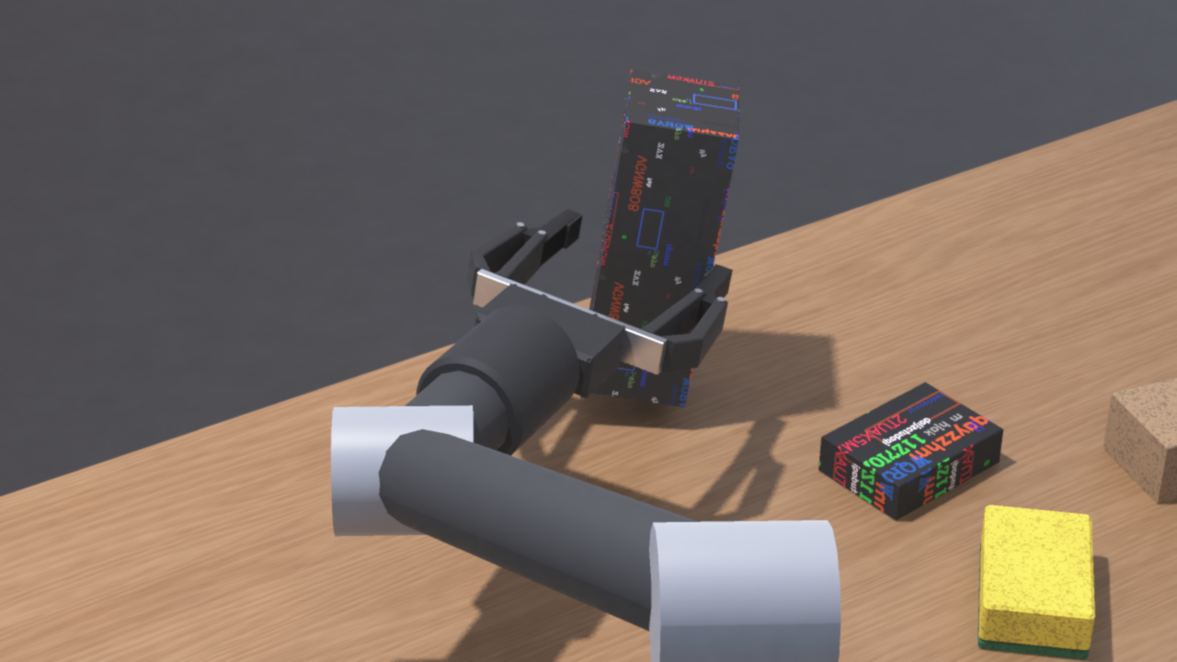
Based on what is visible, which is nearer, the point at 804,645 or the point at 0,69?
the point at 804,645

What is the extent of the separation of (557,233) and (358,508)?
0.320m

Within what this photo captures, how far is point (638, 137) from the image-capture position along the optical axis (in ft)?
5.100

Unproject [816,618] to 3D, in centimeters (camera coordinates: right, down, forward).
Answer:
(9.2, 11.6, 105.0)

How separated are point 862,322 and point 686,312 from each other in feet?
0.849

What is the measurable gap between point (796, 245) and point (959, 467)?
0.964 feet

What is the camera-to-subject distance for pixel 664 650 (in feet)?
3.449

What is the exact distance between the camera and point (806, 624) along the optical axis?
1.050 metres

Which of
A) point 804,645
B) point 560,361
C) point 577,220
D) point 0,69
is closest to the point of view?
point 804,645

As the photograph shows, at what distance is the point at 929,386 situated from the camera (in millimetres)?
1658

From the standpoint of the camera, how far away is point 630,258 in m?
1.596

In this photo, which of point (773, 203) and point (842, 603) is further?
point (773, 203)

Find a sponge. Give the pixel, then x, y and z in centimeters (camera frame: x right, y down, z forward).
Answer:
(1036, 582), at (25.7, 14.4, 148.7)

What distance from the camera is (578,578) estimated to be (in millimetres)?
1153

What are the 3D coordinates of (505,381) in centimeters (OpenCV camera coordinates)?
(-4.5, 2.7, 140.9)

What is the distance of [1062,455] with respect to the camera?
5.397 feet

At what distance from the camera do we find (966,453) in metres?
1.605

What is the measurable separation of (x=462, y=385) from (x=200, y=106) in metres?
2.505
